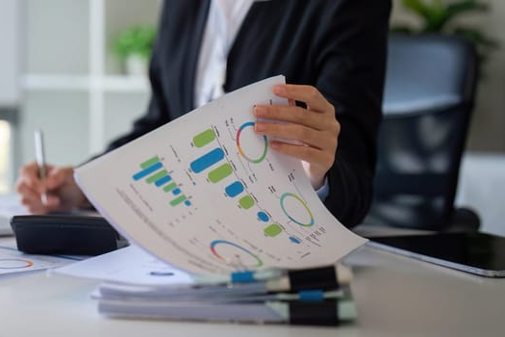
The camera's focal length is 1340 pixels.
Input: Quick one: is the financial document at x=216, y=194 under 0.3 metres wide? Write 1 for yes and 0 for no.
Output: 1
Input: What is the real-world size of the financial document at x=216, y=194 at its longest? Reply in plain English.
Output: Judging from the image, the financial document at x=216, y=194 is about 0.3 metres long.
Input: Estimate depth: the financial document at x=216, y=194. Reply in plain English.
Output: In camera coordinates, the financial document at x=216, y=194 has a depth of 1.2 metres.
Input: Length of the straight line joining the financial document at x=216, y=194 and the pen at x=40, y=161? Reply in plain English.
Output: The distance of the financial document at x=216, y=194 from the pen at x=40, y=161 is about 0.5 metres.
